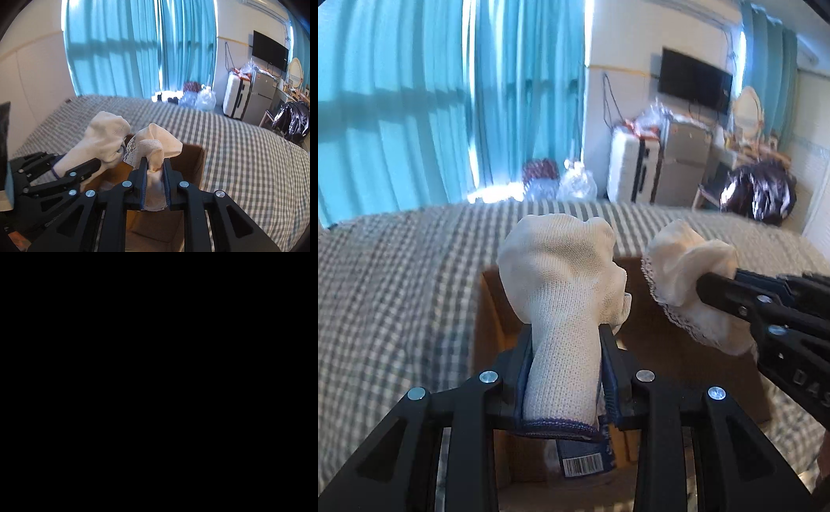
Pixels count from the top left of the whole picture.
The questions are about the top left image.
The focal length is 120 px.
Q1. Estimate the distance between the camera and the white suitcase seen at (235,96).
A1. 127.0 centimeters.

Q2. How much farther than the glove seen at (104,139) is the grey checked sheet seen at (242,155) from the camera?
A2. 11.8 centimeters.

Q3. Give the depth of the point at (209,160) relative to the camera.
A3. 28.1 centimeters.

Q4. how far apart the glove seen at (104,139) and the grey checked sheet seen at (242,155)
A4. 33.5 centimeters.

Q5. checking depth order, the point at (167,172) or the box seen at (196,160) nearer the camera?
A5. The point at (167,172).

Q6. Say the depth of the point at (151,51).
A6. 145.9 centimeters.

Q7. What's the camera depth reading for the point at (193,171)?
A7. 23.7 centimeters.

